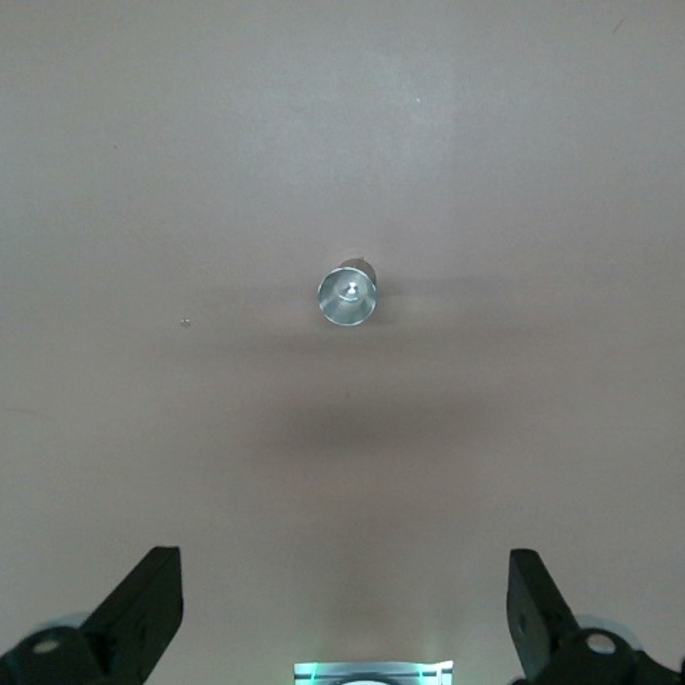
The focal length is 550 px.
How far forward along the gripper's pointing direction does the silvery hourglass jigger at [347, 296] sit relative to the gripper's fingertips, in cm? ~30.8 centimetres
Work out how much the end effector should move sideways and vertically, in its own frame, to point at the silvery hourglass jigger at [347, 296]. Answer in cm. left by 2.0 centimetres, up by 8.0 centimetres
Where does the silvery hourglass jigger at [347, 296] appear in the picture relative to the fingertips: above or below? above
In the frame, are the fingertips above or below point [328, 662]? above
